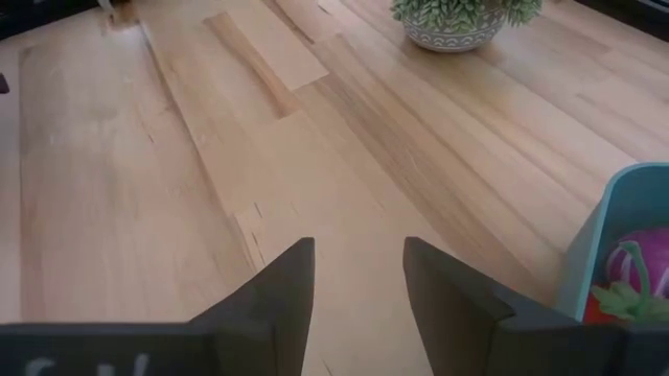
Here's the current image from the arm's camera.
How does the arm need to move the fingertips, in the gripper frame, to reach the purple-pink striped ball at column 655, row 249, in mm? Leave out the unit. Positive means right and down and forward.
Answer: 138, 24, 38
